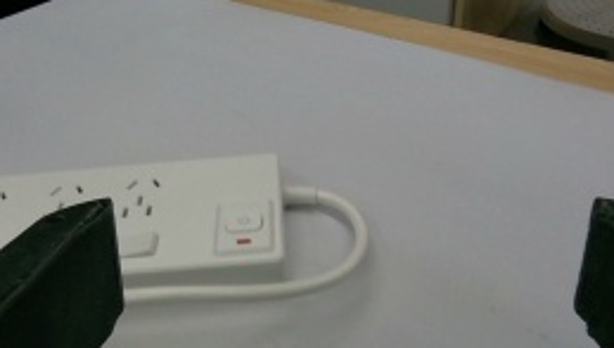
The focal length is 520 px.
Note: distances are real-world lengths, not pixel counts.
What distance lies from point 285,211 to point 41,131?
0.703 feet

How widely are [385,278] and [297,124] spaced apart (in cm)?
15.3

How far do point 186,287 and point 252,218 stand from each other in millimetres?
46

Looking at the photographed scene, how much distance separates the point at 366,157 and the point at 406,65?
0.136 metres

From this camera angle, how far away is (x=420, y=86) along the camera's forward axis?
0.406m

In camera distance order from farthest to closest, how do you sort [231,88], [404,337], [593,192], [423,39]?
1. [423,39]
2. [231,88]
3. [593,192]
4. [404,337]

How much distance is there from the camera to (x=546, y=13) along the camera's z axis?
5.666 feet

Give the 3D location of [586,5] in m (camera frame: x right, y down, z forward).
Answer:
(0.930, -0.559, 1.721)

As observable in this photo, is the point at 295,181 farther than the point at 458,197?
Yes

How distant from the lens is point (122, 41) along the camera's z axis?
0.510 metres

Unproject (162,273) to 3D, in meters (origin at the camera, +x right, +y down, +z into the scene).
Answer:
(-0.068, 0.047, 0.240)

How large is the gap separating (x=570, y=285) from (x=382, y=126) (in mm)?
163

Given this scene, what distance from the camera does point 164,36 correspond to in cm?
51.4

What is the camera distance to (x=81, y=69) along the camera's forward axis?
1.525 ft

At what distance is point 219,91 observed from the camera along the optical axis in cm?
41.8

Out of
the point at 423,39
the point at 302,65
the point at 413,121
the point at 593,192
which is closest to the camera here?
the point at 593,192

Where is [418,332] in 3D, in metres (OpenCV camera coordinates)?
(0.050, 0.072, 0.231)

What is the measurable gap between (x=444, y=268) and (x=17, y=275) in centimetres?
22.3

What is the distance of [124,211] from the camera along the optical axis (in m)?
0.272

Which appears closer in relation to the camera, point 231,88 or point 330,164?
point 330,164

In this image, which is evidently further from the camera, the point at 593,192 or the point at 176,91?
the point at 176,91

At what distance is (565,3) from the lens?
174.0 cm

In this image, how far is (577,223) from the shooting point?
0.278 metres
